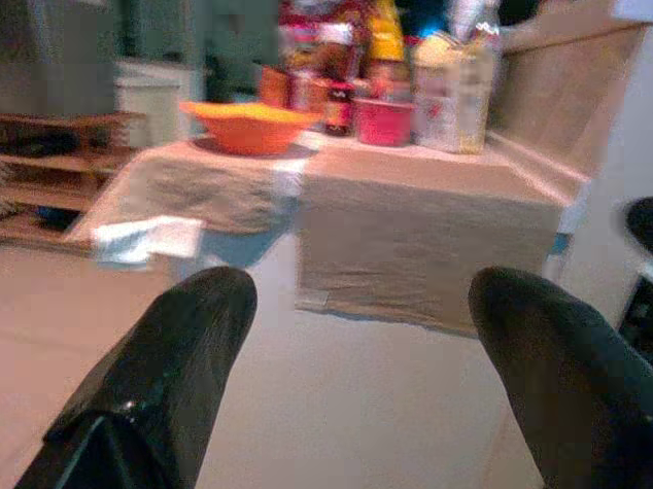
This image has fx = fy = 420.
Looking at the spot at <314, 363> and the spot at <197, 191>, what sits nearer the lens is the spot at <197, 191>.
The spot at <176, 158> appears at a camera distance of 457 millimeters.
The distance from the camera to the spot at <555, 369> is 70 millimeters.
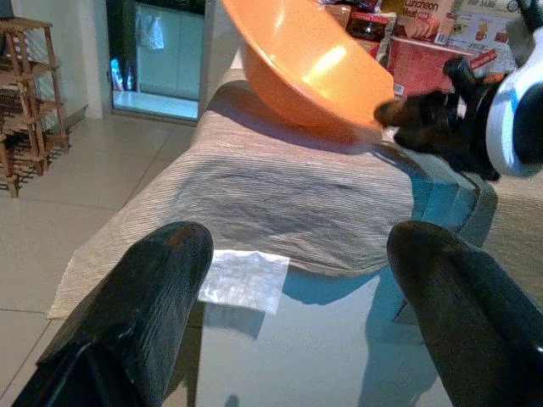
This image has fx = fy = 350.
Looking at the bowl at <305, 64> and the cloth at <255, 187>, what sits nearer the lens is the cloth.
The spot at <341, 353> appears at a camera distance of 399 millimeters.
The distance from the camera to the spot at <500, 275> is 68 millimeters.
